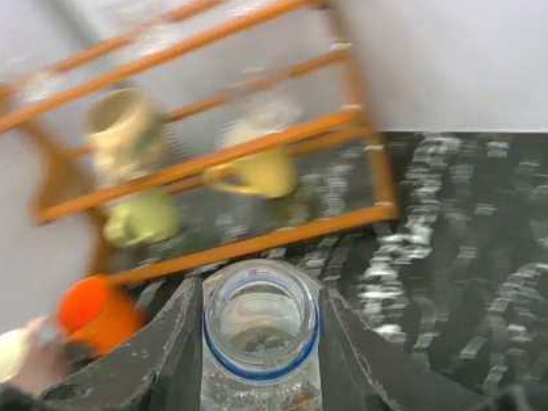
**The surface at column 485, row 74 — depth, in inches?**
25 in

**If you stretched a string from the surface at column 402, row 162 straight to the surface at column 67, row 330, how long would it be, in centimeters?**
52 cm

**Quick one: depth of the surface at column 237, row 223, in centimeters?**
80 cm

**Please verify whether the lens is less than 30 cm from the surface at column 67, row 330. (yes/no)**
no

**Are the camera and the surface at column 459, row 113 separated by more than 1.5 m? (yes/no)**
no

